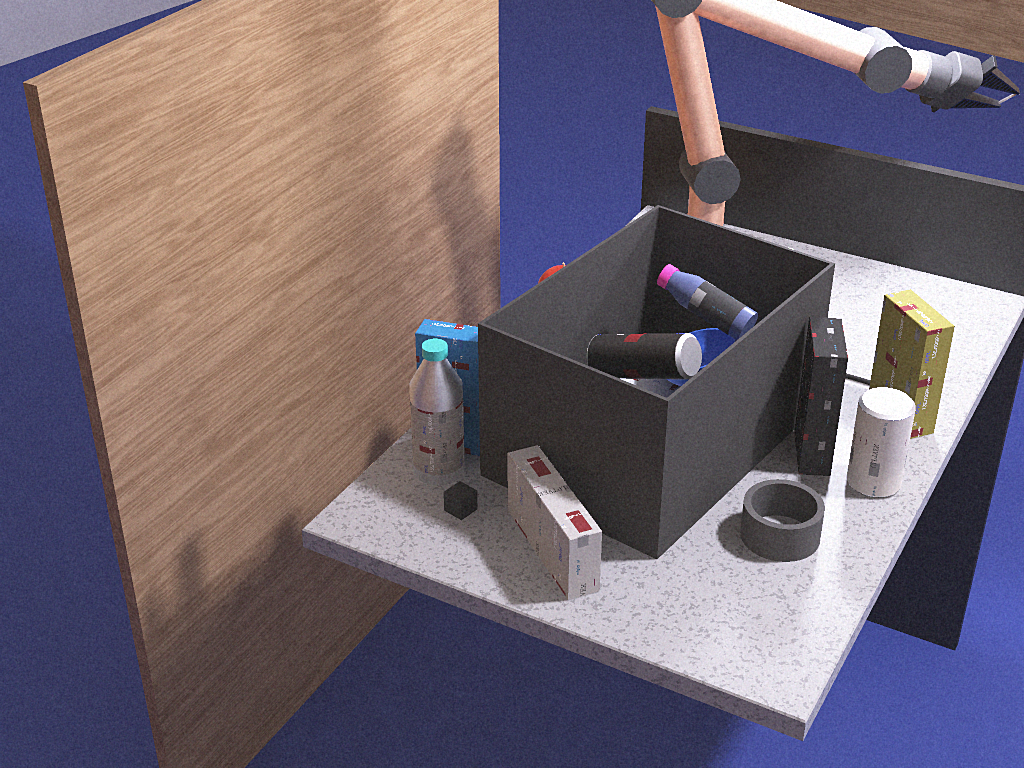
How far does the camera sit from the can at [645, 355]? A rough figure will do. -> Approximately 1.7 m
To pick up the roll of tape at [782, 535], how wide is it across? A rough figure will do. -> Approximately 0.1 m
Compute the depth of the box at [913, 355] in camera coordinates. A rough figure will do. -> Approximately 1.8 m
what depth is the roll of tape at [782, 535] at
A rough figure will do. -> Approximately 1.6 m
